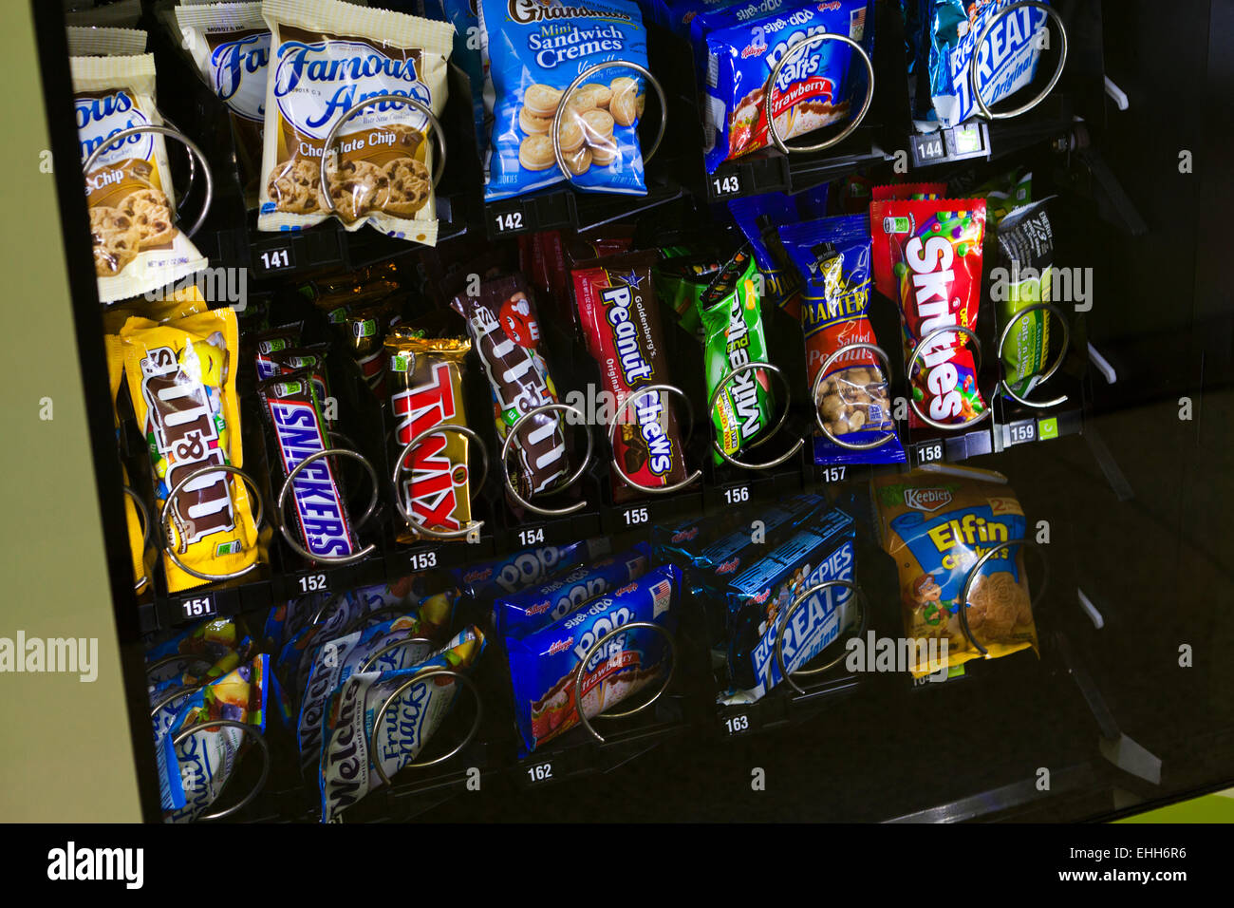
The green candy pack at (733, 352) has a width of 3.6 cm.
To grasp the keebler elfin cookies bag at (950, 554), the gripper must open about 8.0 cm.
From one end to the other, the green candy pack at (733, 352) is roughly 11.1 cm.
